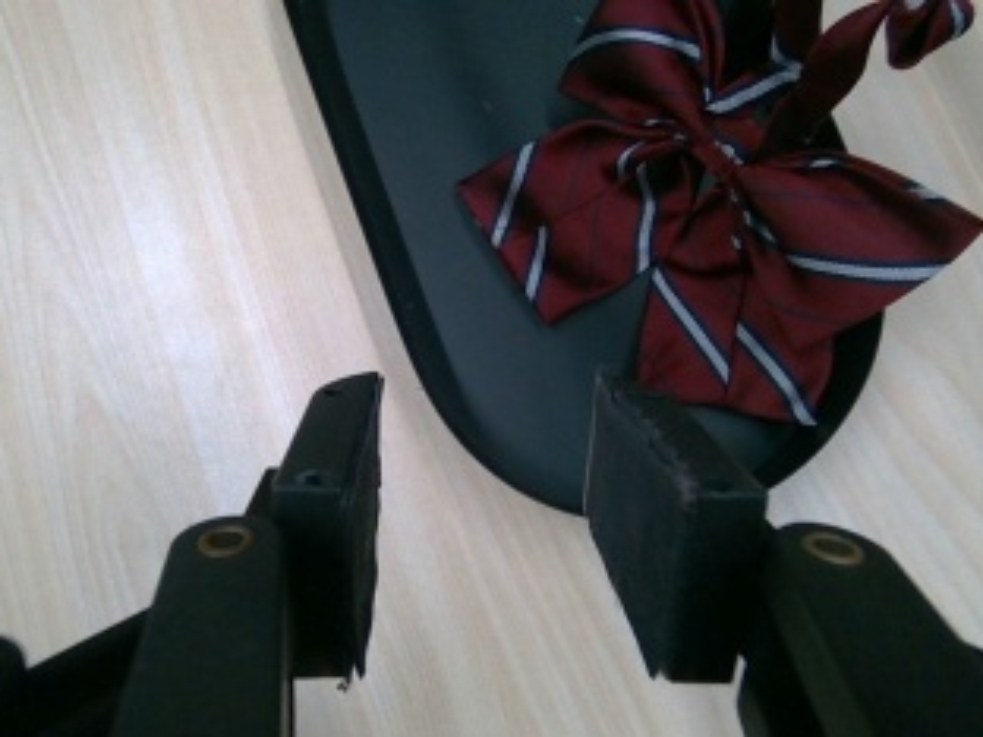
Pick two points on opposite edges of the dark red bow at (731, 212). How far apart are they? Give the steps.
True span ≈ 14.4 cm
Edges: (474, 212), (965, 212)
Span in the image = 965 - 474 = 491 px
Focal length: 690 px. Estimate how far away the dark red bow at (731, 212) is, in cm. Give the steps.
Depth = focal length · true span / span in the image = 690 · 14.4 / 491 = 20.2 cm
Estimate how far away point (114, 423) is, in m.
0.26
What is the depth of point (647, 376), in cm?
24.1
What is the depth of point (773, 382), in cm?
22.8
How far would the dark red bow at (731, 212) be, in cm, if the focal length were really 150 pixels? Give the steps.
Depth = focal length · true span / span in the image = 150 · 14.4 / 491 = 4.4 cm
